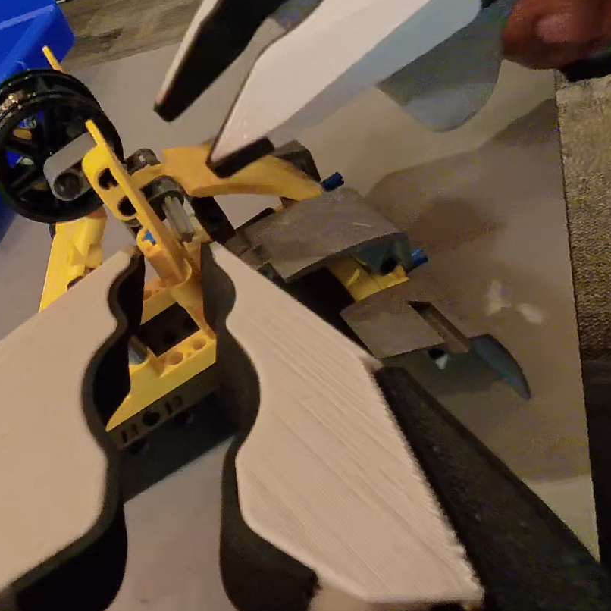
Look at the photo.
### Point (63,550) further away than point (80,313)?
No

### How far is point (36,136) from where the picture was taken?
13.2 cm

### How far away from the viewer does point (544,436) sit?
17.8 cm

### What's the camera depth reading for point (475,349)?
17.9 cm

